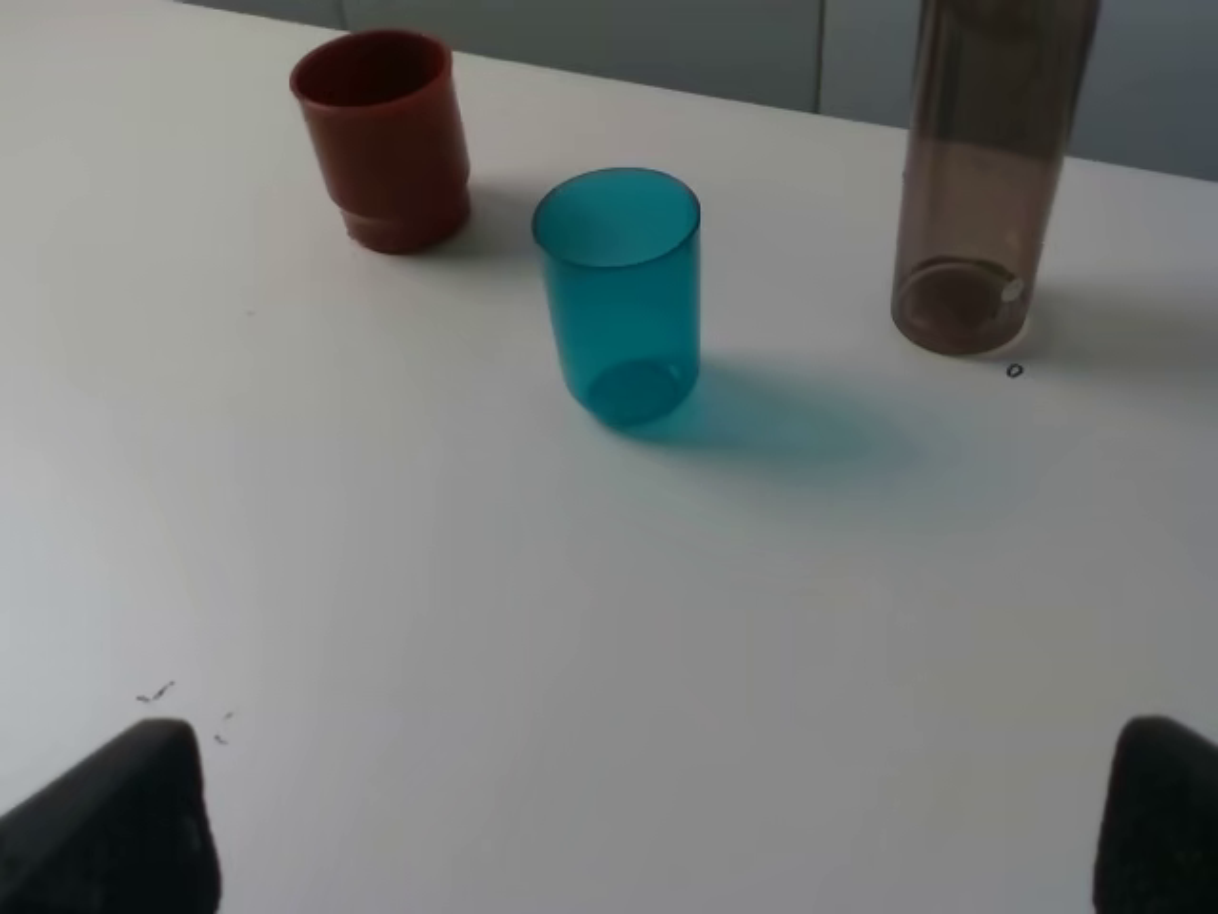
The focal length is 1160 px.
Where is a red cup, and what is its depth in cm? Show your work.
Position in the image: (387, 136)
Endpoints: (316, 154), (463, 130)
Size in pixels = √((463 - 316)² + (154 - 130)²) = 149 px
Actual size ≈ 6.4 cm
Distance = focal length · actual size / size in pixels = 1160 · 6.4 / 149 = 49.8 cm
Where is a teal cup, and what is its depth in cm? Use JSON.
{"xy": [619, 290], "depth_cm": 38.0}
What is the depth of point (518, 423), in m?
0.44
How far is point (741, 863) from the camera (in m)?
0.32
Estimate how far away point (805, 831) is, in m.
0.32
